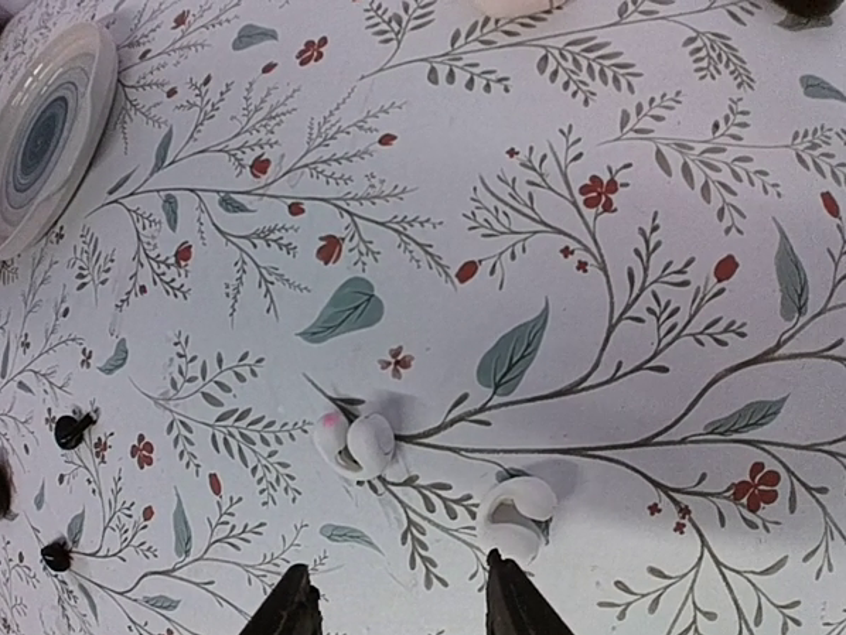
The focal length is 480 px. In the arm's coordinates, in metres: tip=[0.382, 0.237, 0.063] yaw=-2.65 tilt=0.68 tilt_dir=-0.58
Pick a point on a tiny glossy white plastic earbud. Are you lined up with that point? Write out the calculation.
Tiny glossy white plastic earbud: pixel (524, 501)
Where the gripper would land, going straight down: (463, 523)
Gap right in the image ≈ 0.019 m
Gap up in the image ≈ 0.008 m
Image right, in the arm's axes = (cos(yaw), sin(yaw)) = (cos(-2.65), sin(-2.65)) = (-0.882, -0.472)
Image up, in the arm's axes = (-sin(yaw), cos(yaw)) = (0.472, -0.882)
Move = gap right × image right + gap up × image up = 0.019 × (-0.882, -0.472) + 0.008 × (0.472, -0.882) = (-0.013, -0.016) m
Target = tip + move = (0.382, 0.237) + (-0.013, -0.016) = (0.369, 0.221) m
Distance to move = √((-0.013)² + (-0.016)²) = 0.021 m
Lined up (within 0.02 m)? 0.021 ≥ 0.02, so no
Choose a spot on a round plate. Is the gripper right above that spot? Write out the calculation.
Round plate: pixel (48, 127)
Where the gripper would land, going straight down: (463, 523)
Gap right in the image ≈ -0.280 m
Gap up in the image ≈ 0.231 m
Image right, in the arm's axes = (cos(yaw), sin(yaw)) = (cos(-2.65), sin(-2.65)) = (-0.882, -0.472)
Image up, in the arm's axes = (-sin(yaw), cos(yaw)) = (0.472, -0.882)
Move = gap right × image right + gap up × image up = -0.280 × (-0.882, -0.472) + 0.231 × (0.472, -0.882) = (0.356, -0.072) m
Target = tip + move = (0.382, 0.237) + (0.356, -0.072) = (0.738, 0.165) m
Distance to move = √(0.356² + (-0.072)²) = 0.363 m
Lined up (within 0.02 m)? 0.363 ≥ 0.02, so no
